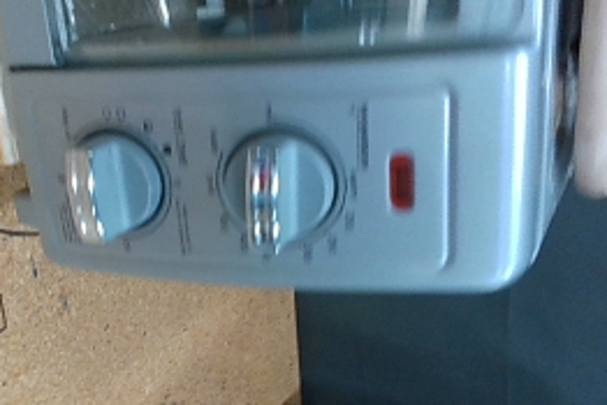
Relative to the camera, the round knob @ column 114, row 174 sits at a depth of 9 inches.
